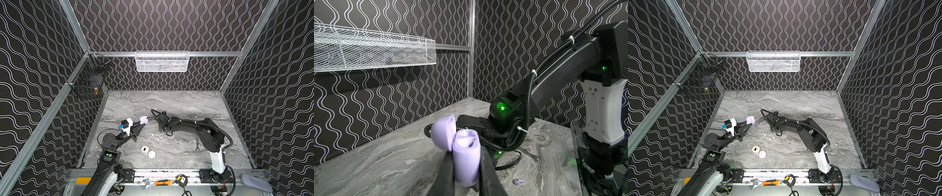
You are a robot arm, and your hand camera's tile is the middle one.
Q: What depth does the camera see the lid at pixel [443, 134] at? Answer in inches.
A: Roughly 3.1 inches.
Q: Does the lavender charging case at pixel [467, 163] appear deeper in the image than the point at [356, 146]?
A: No
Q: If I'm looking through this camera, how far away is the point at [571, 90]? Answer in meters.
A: Roughly 0.600 meters from the viewpoint.
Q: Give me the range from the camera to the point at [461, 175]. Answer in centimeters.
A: It's about 7.3 centimeters away.
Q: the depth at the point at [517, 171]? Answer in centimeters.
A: Roughly 37.6 centimeters from the viewpoint.
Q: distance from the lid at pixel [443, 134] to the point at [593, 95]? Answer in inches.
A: Around 15.4 inches, point to point.
